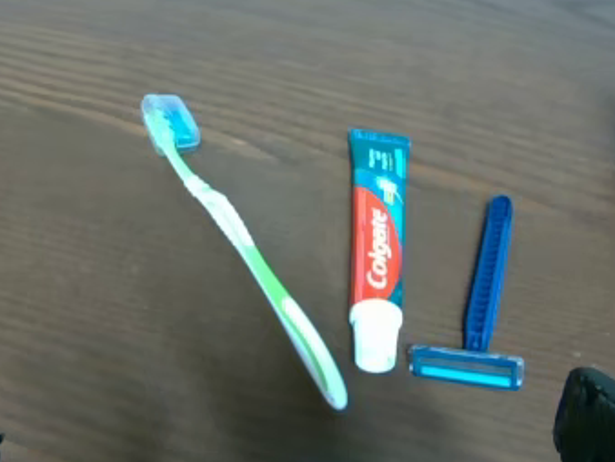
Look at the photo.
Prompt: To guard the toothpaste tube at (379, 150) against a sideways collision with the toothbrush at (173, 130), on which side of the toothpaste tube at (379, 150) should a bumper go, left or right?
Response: left

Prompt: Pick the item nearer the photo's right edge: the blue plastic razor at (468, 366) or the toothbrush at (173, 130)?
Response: the blue plastic razor

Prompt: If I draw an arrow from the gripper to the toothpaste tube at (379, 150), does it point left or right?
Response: right

